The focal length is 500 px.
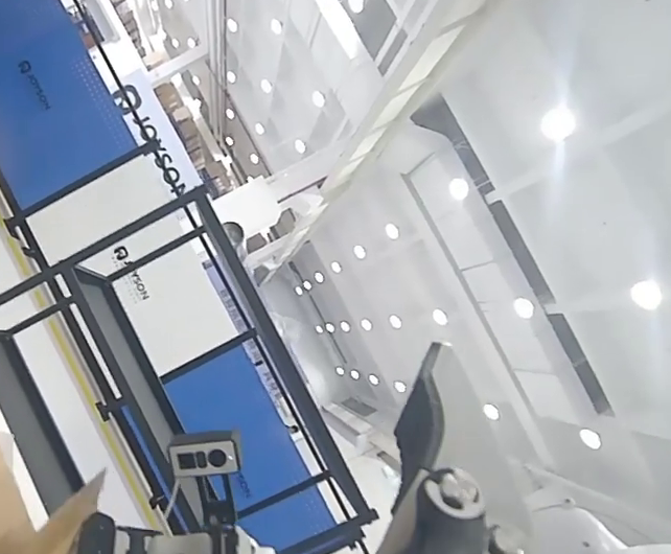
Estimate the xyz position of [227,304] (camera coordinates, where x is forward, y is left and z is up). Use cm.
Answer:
(315.6, 66.9, -16.9)

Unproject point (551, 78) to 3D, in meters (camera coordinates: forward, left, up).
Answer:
(5.422, -1.925, 1.803)

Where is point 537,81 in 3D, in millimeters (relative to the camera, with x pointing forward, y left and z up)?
(5496, -1834, 1817)

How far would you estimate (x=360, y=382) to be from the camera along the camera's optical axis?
665.2cm

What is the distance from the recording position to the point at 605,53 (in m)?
5.13

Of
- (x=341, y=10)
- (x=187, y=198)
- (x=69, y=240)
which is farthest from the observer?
(x=341, y=10)

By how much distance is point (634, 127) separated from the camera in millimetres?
5205

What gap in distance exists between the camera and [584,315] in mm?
5701

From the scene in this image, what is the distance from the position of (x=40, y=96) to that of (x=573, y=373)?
584.5 cm

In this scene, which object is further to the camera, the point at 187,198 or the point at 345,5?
the point at 345,5

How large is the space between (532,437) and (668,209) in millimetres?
2739

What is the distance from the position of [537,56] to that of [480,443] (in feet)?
19.59

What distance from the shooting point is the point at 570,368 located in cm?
613.7

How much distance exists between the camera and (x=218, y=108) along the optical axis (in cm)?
648.0

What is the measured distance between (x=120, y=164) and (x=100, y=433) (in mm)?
1715

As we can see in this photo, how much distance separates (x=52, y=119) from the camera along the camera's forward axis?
9.465ft

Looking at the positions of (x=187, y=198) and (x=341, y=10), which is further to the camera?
(x=341, y=10)

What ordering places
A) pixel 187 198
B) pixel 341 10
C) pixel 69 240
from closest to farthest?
pixel 187 198, pixel 69 240, pixel 341 10

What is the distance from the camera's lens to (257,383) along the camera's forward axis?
10.121 feet

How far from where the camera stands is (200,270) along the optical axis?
310.9cm

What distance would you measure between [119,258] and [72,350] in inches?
28.15

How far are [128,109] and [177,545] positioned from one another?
3194mm
